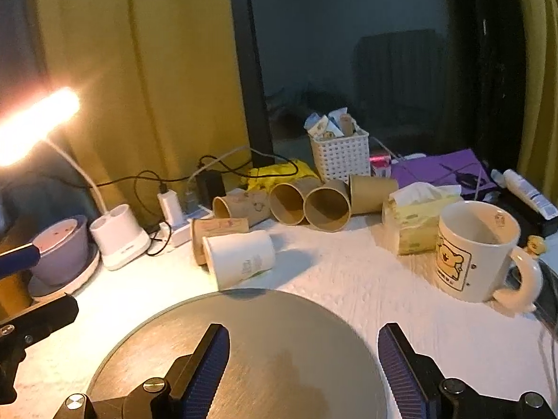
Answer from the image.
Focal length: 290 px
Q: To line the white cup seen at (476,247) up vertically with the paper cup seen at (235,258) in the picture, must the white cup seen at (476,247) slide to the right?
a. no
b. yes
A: a.
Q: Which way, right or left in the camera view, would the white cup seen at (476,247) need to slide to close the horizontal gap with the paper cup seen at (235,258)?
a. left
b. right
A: a.
